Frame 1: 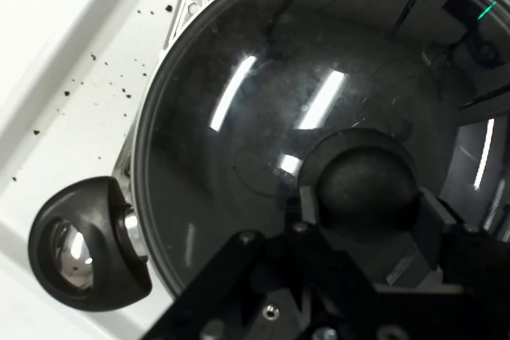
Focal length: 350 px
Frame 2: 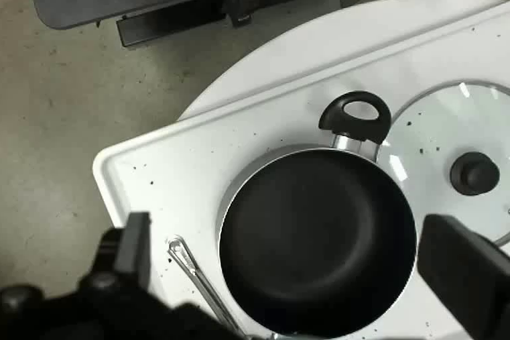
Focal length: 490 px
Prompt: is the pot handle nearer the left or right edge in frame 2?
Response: right

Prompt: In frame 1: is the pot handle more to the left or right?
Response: left

